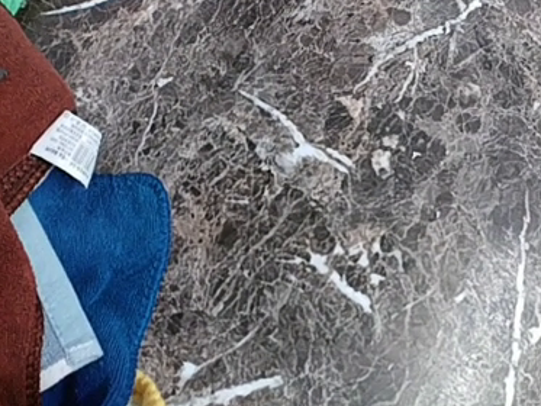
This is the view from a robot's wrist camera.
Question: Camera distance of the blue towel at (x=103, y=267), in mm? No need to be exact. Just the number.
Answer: 198

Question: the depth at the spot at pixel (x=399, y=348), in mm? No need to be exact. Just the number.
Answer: 225

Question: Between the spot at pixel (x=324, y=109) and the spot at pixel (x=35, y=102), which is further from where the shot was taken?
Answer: spot at pixel (x=324, y=109)

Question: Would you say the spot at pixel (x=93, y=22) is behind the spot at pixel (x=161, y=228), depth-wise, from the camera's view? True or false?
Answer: True.

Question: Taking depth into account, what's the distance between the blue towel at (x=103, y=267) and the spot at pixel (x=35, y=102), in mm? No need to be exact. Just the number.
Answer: 77

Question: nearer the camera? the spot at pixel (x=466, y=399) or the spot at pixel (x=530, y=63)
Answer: spot at pixel (x=466, y=399)

